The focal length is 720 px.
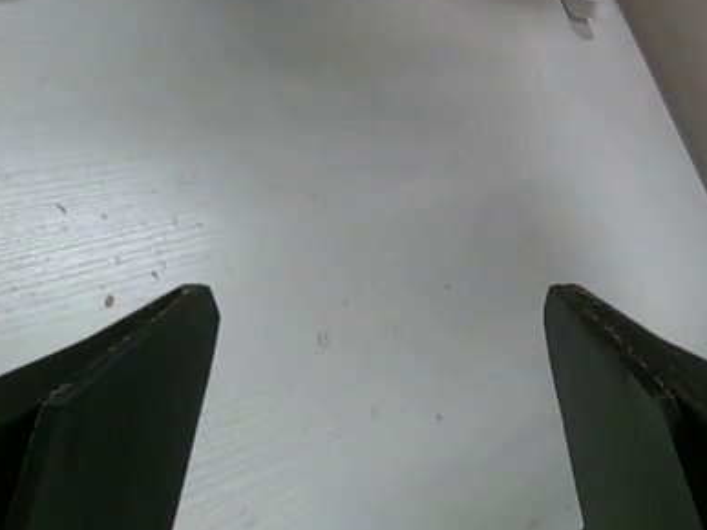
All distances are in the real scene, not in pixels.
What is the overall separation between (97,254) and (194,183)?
0.205 feet

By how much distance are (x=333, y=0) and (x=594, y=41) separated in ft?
0.978

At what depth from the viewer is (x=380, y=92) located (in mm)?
460

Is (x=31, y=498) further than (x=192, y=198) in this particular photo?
No

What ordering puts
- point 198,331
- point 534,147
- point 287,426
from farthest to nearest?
point 534,147
point 287,426
point 198,331

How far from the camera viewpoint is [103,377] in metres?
0.101

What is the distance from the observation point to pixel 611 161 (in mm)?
585

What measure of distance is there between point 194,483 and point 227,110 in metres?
0.191

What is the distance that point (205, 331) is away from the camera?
0.492 ft

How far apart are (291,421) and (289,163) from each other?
0.140m

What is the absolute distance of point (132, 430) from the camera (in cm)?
11.1

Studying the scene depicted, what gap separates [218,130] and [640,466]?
32.5cm

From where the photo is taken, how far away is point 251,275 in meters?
0.365

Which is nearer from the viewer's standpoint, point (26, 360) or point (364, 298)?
point (26, 360)

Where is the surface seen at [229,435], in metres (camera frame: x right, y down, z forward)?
(-0.056, 0.077, 0.332)

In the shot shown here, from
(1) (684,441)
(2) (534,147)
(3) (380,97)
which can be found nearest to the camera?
(1) (684,441)

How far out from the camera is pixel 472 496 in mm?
394

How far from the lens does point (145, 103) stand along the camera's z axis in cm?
36.4

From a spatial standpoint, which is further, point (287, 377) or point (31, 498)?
point (287, 377)

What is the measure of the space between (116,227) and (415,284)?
17.2 centimetres

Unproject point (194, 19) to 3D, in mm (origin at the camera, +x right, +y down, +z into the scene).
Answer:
(-88, -137, 397)

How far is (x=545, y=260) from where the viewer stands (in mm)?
494

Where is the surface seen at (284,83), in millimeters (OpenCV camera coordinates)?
(-41, -107, 418)
